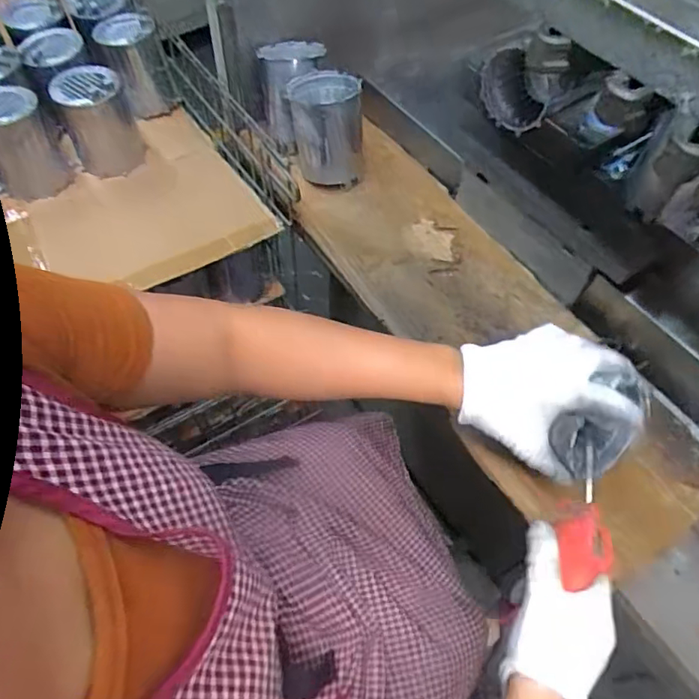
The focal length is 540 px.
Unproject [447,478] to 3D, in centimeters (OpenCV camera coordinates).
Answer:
(20.9, 27.5, 115.6)

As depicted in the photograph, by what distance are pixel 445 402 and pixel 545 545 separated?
13.8 cm

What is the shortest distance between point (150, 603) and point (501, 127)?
2.079ft

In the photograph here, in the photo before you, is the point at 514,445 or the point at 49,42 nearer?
the point at 514,445

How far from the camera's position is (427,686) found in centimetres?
55.9

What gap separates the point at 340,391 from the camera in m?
0.47

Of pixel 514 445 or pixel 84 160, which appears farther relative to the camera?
pixel 84 160

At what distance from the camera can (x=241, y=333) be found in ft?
1.42

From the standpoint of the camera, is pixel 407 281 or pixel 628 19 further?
pixel 407 281

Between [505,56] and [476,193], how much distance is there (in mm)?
175

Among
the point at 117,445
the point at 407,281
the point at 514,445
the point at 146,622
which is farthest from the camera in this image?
the point at 407,281

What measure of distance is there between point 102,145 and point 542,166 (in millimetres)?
584

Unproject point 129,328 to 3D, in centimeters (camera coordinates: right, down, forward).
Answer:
(-14.2, -1.4, 35.0)

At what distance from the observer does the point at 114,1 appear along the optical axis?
777 millimetres

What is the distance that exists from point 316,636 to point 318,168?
55.9 cm

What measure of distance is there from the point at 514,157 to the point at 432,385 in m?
0.36

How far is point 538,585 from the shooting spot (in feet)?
1.36

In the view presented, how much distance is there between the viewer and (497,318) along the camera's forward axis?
631 mm

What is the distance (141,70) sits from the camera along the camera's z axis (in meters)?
0.78

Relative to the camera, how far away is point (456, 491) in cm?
115.2

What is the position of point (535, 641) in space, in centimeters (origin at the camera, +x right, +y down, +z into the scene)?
(13.7, 21.5, 39.8)

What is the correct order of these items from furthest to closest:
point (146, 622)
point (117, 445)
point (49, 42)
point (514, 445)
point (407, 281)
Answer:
1. point (49, 42)
2. point (407, 281)
3. point (514, 445)
4. point (117, 445)
5. point (146, 622)

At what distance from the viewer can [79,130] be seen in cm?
71.4
